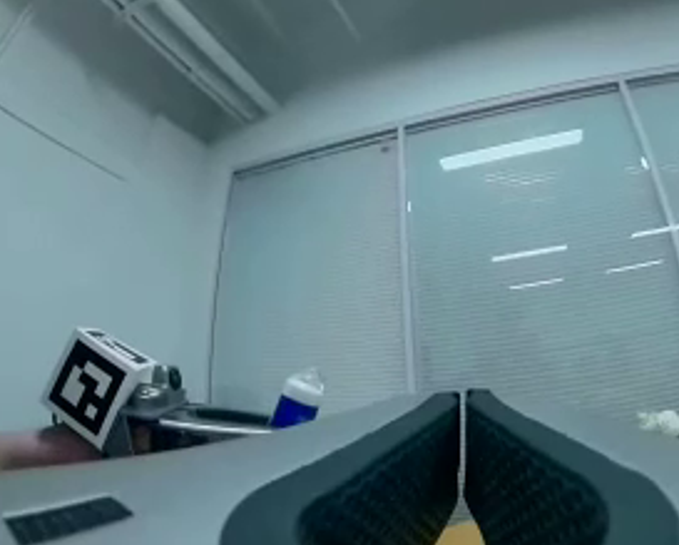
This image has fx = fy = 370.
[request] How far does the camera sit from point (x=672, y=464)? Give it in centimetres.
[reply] 5.8
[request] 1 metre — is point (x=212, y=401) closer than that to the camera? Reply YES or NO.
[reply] NO
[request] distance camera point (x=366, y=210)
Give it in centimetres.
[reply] 172.0
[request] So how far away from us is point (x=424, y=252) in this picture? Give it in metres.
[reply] 1.537
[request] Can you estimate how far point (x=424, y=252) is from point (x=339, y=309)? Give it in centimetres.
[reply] 44.3
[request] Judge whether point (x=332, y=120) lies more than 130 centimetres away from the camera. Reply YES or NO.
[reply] YES
